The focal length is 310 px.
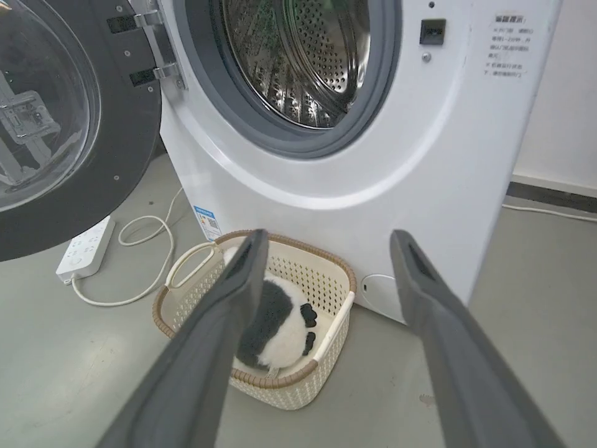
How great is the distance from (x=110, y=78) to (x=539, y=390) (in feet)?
2.623

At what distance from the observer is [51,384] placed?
1.931 feet

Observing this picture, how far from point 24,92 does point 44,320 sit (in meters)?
0.547

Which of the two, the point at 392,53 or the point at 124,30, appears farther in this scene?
the point at 124,30

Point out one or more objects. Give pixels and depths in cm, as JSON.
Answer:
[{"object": "white power strip", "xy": [86, 249], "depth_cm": 86.3}]

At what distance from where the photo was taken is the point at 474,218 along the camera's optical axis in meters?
0.334

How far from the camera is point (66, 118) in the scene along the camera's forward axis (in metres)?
0.446

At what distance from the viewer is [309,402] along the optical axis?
489 millimetres

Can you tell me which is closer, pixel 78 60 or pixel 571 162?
pixel 78 60

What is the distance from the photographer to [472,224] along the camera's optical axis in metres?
0.339

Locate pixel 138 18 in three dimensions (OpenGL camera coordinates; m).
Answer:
(-0.232, 0.299, -0.447)

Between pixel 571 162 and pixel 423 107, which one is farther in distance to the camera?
pixel 571 162

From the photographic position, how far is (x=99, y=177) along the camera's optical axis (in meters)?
0.498

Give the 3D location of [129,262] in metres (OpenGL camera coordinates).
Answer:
(-0.440, -0.101, -0.828)

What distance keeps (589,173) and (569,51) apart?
288mm

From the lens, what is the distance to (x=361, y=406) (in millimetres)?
475

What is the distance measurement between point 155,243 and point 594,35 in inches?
43.94

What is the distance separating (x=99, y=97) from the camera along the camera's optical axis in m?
0.449
